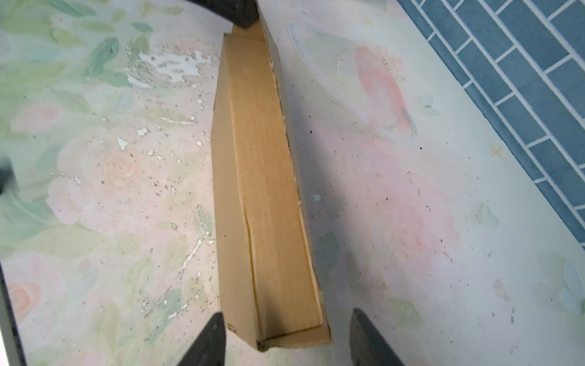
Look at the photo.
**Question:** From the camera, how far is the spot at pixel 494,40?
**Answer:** 472 mm

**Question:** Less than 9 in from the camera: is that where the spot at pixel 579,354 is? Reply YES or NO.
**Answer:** NO

